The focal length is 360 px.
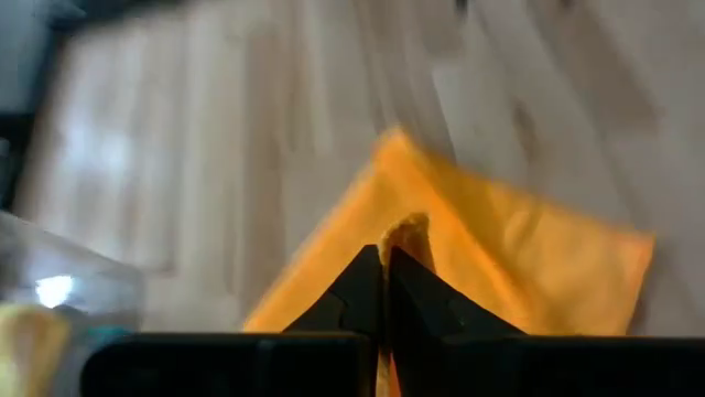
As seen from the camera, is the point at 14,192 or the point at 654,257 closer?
the point at 654,257

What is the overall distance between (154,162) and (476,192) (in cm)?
27.0

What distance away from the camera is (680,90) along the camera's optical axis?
0.223 m

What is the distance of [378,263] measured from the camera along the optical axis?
0.297 ft

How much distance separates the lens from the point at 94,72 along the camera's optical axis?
38.5cm

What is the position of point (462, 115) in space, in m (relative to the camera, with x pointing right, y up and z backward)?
(0.077, 0.062, -0.255)

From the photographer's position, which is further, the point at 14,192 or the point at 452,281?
the point at 14,192

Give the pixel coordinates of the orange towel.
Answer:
[407, 233]

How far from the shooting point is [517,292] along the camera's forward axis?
191 mm

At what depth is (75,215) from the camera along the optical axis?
313 millimetres

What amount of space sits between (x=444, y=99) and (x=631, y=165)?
0.125 m

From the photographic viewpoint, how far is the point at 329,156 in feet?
0.887

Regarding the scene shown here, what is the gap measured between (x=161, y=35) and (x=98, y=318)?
292 millimetres

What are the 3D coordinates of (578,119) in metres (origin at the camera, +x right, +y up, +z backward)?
(0.147, 0.054, -0.232)

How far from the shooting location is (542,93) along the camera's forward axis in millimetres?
246

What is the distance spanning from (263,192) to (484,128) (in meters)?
0.168

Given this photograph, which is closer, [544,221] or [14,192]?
[544,221]

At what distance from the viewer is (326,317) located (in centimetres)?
6.3
